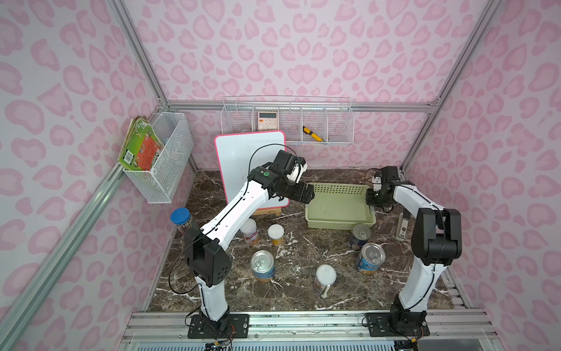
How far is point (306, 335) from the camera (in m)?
0.738
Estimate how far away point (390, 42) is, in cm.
81.0
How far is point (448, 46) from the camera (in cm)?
81.1
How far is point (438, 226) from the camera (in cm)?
57.4
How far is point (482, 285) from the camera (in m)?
0.786
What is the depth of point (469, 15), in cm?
74.0
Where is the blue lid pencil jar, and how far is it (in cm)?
(181, 217), 80.1 cm
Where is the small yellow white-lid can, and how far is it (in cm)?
(276, 232), 90.7 cm
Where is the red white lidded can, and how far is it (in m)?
(249, 231), 0.863 m
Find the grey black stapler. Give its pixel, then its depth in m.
(402, 228), 0.947 m
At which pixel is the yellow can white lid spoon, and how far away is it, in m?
(325, 274), 0.733 m
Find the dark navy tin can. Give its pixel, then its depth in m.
(360, 233), 0.862 m
